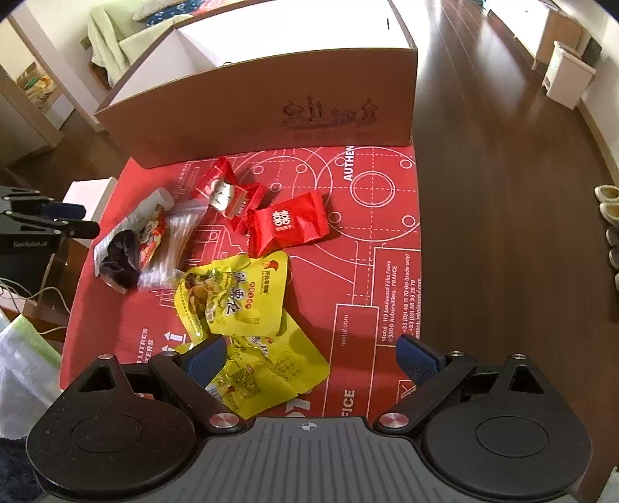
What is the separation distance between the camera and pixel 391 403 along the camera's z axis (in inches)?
7.59

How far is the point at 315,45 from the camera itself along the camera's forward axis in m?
0.364

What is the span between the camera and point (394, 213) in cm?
24.9

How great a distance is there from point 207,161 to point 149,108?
0.101m

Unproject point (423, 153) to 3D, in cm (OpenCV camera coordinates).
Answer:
(47.9, -48.0, 107.8)

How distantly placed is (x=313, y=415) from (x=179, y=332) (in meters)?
0.140

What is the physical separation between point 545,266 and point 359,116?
104.3 cm

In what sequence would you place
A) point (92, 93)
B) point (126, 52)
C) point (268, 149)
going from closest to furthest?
point (268, 149)
point (126, 52)
point (92, 93)

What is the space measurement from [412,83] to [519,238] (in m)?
0.995

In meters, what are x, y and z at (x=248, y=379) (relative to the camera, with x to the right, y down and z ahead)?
(-0.045, 0.084, 0.203)

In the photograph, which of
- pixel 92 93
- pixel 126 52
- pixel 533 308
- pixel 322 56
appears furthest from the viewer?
pixel 92 93

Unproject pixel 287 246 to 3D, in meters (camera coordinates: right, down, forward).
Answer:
(-0.018, -0.018, 0.250)

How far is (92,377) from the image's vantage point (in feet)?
0.214

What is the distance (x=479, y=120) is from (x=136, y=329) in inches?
61.11

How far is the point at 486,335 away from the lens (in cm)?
80.0

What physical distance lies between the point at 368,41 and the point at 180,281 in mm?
435

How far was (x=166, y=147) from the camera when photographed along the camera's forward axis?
0.295 meters

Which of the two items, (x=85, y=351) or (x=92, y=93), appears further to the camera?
(x=92, y=93)

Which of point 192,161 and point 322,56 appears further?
point 192,161

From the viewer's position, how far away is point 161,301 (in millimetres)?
258

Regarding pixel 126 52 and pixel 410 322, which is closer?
pixel 410 322

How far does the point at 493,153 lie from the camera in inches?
40.64

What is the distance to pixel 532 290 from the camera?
811 mm
